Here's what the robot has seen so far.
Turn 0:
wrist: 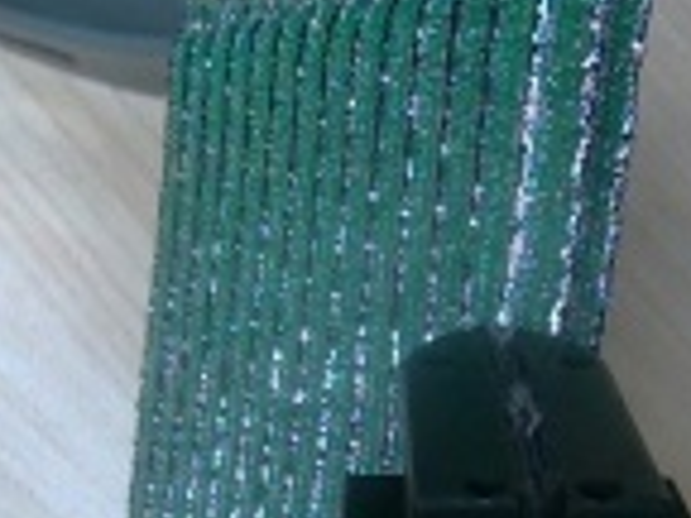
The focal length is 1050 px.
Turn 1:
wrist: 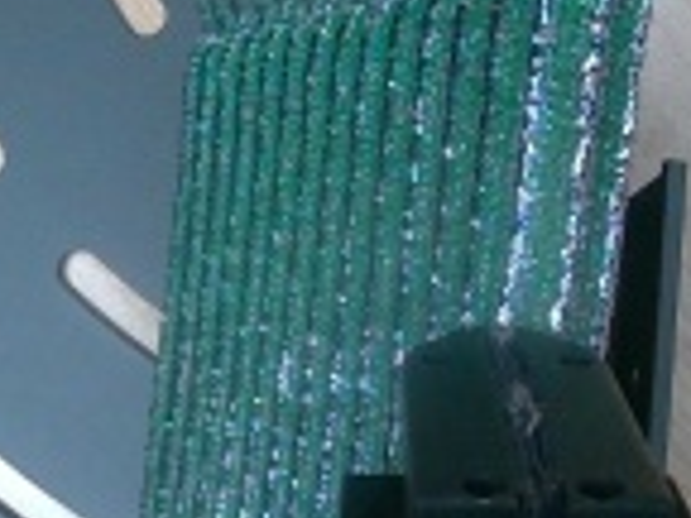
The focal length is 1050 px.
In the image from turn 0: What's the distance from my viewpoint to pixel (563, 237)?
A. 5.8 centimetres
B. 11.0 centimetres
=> B. 11.0 centimetres
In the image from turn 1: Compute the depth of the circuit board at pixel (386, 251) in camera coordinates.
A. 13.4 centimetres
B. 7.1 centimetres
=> A. 13.4 centimetres
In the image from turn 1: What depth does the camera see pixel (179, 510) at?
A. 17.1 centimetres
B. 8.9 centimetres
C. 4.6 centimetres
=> A. 17.1 centimetres
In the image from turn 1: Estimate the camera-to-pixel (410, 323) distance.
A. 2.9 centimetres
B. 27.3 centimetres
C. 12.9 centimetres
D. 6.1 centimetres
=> C. 12.9 centimetres
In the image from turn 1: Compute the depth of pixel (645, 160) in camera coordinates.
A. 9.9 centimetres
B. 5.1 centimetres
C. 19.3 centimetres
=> C. 19.3 centimetres
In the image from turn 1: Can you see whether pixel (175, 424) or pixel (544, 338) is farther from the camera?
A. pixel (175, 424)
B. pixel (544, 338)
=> A. pixel (175, 424)
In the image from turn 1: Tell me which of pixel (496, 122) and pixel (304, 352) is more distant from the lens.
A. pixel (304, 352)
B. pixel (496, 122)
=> A. pixel (304, 352)
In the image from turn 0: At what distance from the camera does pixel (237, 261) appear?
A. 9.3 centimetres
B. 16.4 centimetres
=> B. 16.4 centimetres
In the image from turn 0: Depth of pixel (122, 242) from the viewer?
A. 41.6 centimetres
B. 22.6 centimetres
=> B. 22.6 centimetres
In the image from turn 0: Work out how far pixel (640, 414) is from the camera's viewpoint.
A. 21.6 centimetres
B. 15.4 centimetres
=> A. 21.6 centimetres
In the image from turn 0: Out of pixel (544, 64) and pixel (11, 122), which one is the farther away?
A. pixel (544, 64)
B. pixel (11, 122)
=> B. pixel (11, 122)
